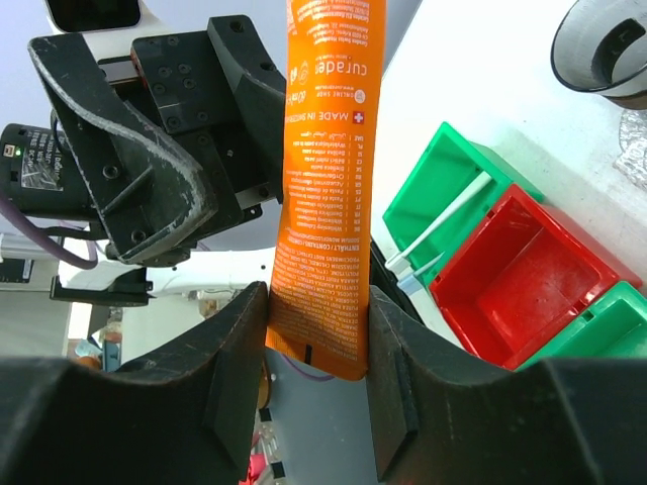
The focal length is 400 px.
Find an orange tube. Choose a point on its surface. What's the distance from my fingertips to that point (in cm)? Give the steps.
Where the fingertips would meet: pixel (313, 291), depth ≈ 14.9 cm
Orange tube: pixel (336, 35), depth ≈ 10.7 cm
Ahead = object depth - fingertip depth = 10.7 - 14.9 = -4.2 cm
Right of the fingertips ≈ 0.7 cm
Down from the fingertips ≈ -7.5 cm
Distance = √(ahead² + right² + down²) = √((-4.2)² + 0.7² + (-7.5)²) = 8.6 cm
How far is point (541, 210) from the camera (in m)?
0.332
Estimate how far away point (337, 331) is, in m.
0.120
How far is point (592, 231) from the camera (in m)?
0.368
